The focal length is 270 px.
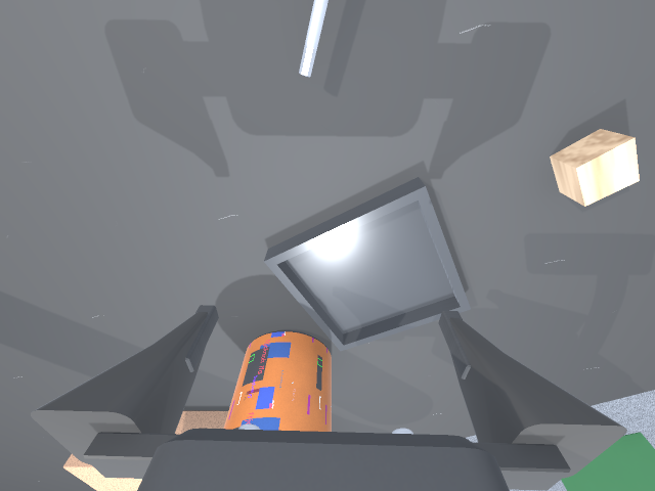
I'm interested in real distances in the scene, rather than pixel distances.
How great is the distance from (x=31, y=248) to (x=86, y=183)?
0.242 feet

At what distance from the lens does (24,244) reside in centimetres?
17.8

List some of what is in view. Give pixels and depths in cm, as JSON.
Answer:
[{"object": "tray", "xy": [373, 268], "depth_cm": 18.2}, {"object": "can", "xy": [284, 385], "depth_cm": 18.1}, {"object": "block", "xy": [596, 166], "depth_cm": 12.7}]

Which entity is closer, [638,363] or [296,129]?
[296,129]

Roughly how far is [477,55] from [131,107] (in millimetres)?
161

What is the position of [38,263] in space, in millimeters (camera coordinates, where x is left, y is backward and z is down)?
(197, -187, 12)

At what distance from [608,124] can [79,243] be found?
30.7 cm

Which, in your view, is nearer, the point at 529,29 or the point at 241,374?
the point at 529,29

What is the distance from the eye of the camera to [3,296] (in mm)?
205

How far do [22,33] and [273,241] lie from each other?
143 mm

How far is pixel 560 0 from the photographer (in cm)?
10.9

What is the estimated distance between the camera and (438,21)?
0.370ft

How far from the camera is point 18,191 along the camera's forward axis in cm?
15.7

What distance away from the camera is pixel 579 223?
0.165 meters

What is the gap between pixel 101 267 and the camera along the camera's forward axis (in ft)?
0.617

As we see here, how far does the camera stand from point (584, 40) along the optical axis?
116mm

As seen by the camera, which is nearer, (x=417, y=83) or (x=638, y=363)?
(x=417, y=83)

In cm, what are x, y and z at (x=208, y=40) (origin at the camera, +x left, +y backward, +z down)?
(5.1, -11.7, -8.8)
